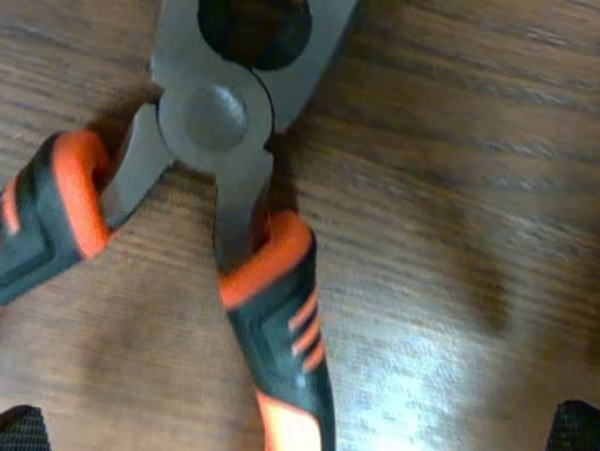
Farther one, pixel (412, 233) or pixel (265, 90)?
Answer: pixel (412, 233)
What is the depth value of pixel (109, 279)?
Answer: 9.8 centimetres
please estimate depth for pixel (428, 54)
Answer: 8.9 centimetres
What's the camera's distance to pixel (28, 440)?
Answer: 8.8 centimetres
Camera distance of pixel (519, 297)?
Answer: 10.5 centimetres
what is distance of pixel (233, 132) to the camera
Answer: 7.8 centimetres
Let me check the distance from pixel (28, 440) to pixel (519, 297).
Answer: 9.5 centimetres
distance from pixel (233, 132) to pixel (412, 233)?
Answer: 4.0 centimetres
